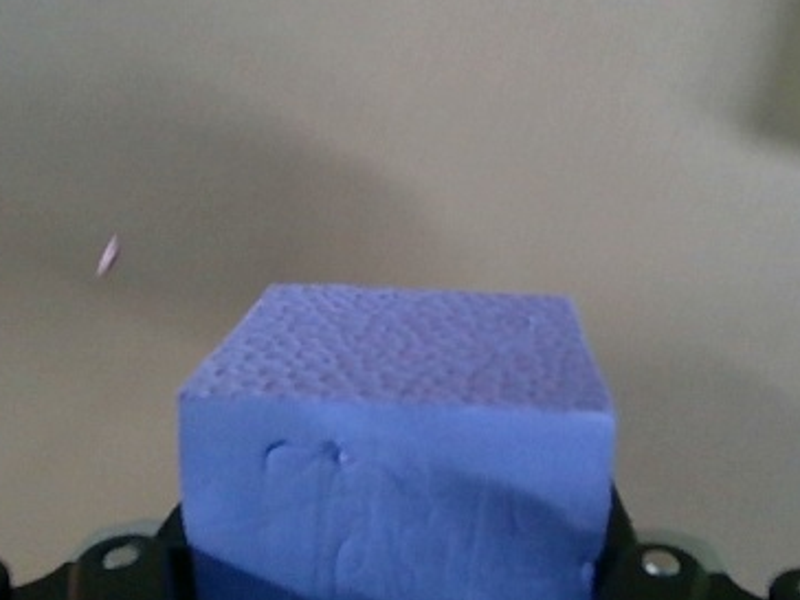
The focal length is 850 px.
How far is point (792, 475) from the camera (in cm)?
27.9
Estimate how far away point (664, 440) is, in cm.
28.1
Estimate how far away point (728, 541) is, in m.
0.284
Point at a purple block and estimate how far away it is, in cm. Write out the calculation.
Location: (398, 451)
Endpoints: (183, 494), (609, 494)
Apparent size = 609 - 183 = 426 px
Physical size: about 5.7 cm
Distance from the camera = focal length * physical size / apparent size = 850 * 5.7 / 426 = 11.4 cm
